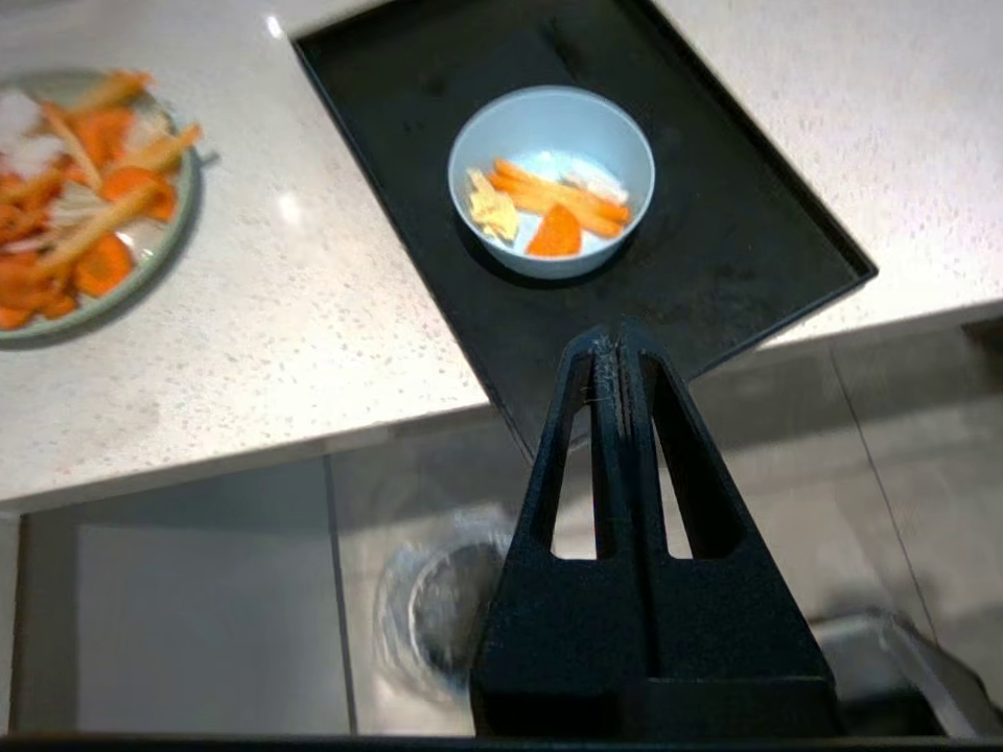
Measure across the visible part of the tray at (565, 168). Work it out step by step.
Actual size ≈ 24.6 cm
Edges: (411, 256), (718, 82)
Apparent size = √((718 - 411)² + (256 - 82)²) = 353 px
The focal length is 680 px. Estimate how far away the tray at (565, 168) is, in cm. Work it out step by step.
Distance = focal length · actual size / apparent size = 680 · 24.6 / 353 = 47.4 cm
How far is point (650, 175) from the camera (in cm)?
39.4
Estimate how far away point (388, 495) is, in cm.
119.2
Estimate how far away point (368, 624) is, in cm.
112.6
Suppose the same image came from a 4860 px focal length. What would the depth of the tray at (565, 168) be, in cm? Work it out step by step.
Distance = focal length · actual size / apparent size = 4860 · 24.6 / 353 = 338.7 cm
